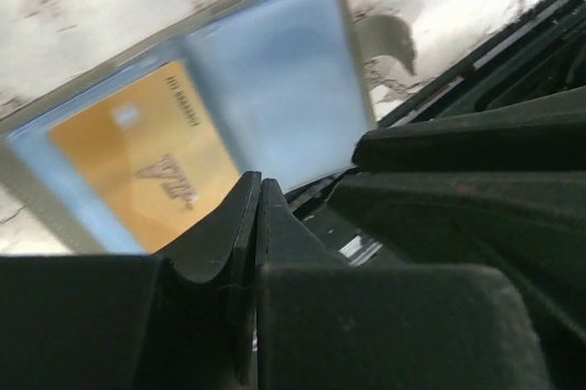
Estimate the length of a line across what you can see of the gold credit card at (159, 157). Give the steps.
Physical size ≈ 5.4 cm
Edges: (96, 193), (214, 127)
Size in pixels = sqrt((214 - 96)^2 + (193 - 127)^2) = 135 px
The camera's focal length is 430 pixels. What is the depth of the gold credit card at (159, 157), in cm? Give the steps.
Distance = focal length * physical size / size in pixels = 430 * 5.4 / 135 = 17.2 cm
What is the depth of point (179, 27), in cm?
16.7
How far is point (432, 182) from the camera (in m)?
0.11
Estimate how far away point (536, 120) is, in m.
0.11
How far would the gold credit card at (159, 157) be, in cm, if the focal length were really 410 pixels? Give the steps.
Distance = focal length * physical size / size in pixels = 410 * 5.4 / 135 = 16.4 cm
